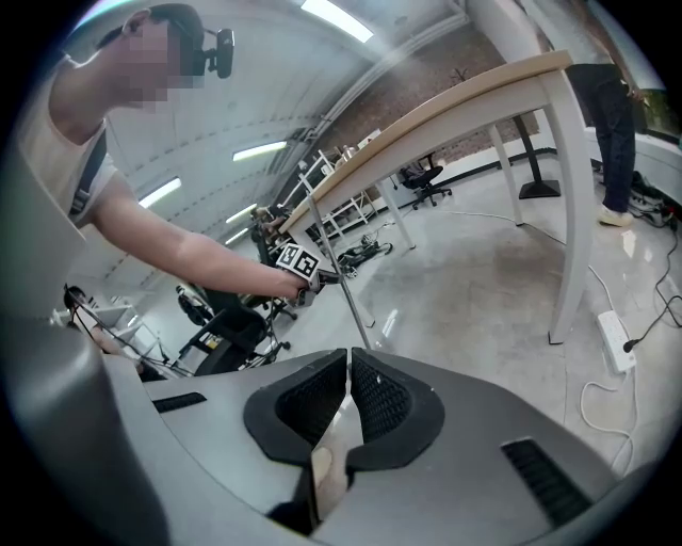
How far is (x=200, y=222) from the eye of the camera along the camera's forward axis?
3.519 meters

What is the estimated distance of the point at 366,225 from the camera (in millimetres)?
3511

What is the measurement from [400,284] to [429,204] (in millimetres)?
1815

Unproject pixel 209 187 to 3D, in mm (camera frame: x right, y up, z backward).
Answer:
(-3063, 1900, -2650)

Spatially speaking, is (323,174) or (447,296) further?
(323,174)

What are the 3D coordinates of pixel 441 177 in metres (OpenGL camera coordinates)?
(1.817, 1.865, -2.614)

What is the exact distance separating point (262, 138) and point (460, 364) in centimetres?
424.9

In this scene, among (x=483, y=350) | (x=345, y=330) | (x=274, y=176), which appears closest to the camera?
(x=483, y=350)

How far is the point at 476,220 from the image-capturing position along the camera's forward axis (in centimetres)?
114.9

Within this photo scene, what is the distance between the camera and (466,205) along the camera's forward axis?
4.863 ft

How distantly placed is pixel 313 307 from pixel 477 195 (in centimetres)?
229.1

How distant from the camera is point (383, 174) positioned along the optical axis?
31.7 cm

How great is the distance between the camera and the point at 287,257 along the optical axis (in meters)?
0.377

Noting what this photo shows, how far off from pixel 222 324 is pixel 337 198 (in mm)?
767

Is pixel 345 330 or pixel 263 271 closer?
pixel 263 271

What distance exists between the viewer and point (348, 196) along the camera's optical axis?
0.408 meters

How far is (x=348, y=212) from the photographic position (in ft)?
14.190
